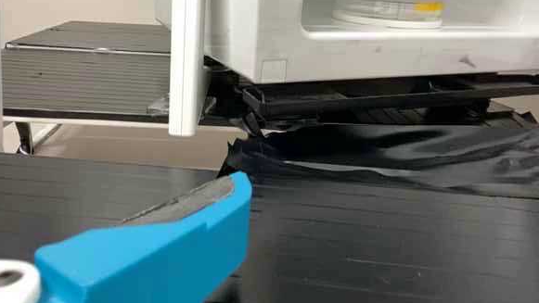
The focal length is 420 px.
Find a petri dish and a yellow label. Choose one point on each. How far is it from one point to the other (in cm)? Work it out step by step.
Petri dish: pixel (368, 8), depth ≈ 36.5 cm
Yellow label: pixel (424, 7), depth ≈ 35.7 cm
Offset in the image plane ≈ 4.5 cm
Depth offset = 36.5 - 35.7 = 0.8 cm
Straight-line distance = √(offset in the image plane² + depth offset²) = √(4.5² + 0.8²) = 4.6 cm
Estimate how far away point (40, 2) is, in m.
0.978
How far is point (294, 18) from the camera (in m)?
0.284
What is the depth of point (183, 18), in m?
0.314
